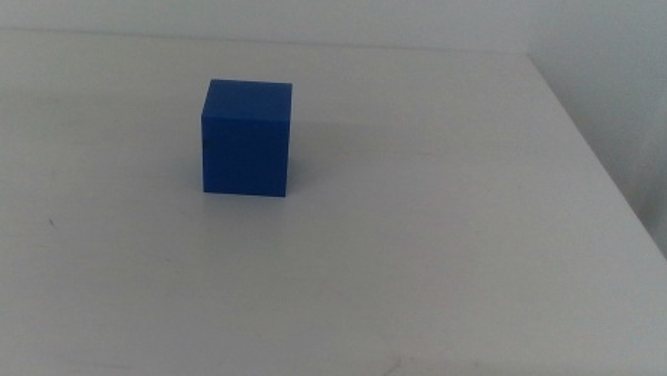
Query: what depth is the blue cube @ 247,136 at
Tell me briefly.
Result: The distance between the lens and the blue cube @ 247,136 is 15.2 inches.
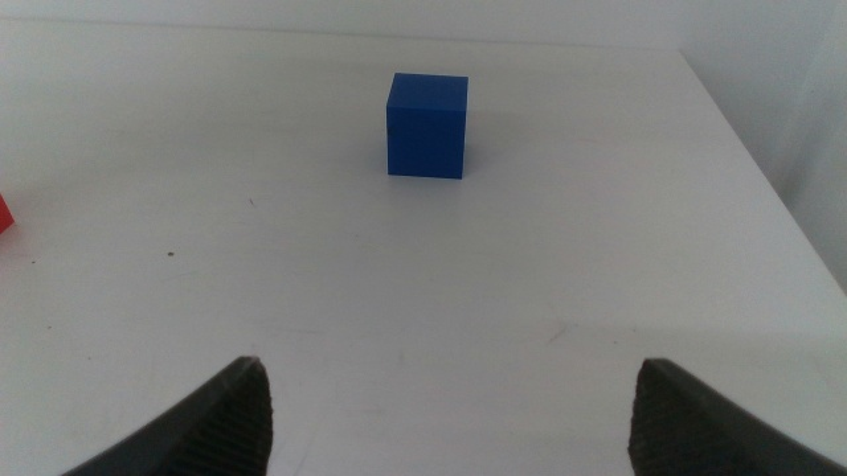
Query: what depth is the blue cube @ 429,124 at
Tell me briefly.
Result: The distance between the lens and the blue cube @ 429,124 is 15.1 inches.
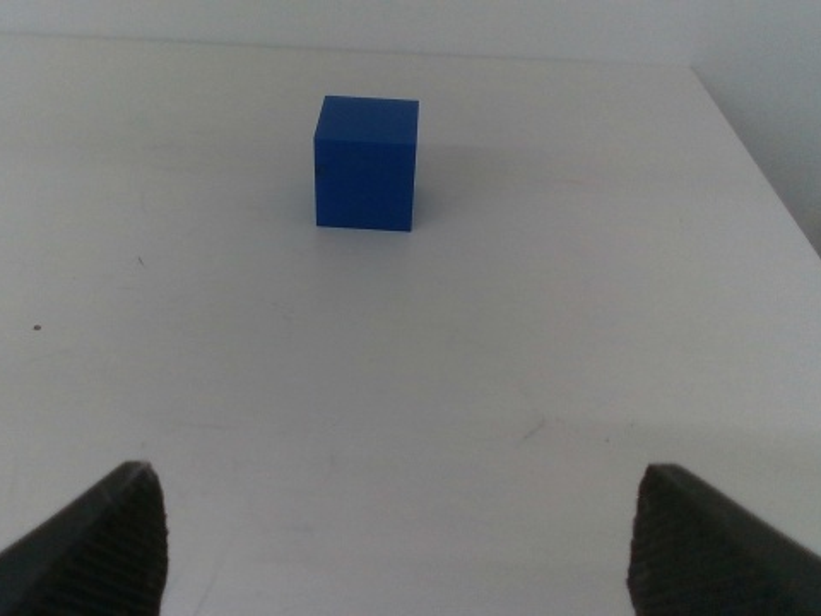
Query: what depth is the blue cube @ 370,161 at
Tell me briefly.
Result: The distance between the lens and the blue cube @ 370,161 is 15.2 inches.
